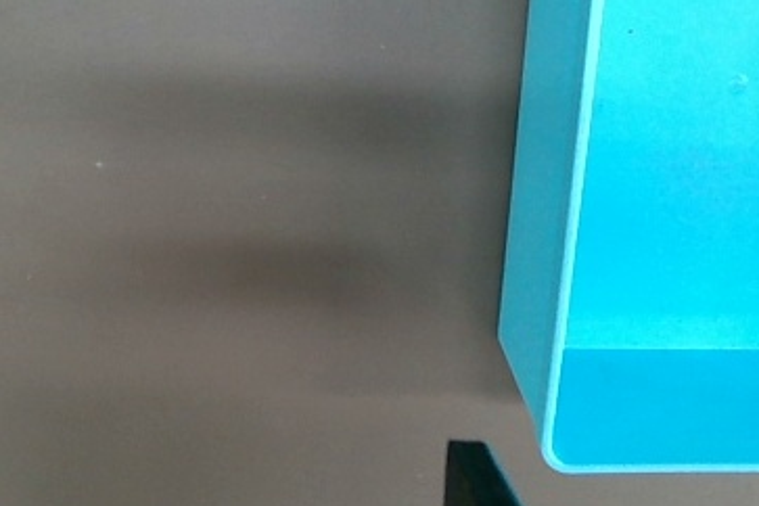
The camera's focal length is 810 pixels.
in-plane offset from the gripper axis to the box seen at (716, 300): right by 26.0 cm, down by 4.6 cm
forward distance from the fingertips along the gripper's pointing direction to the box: 27.3 cm
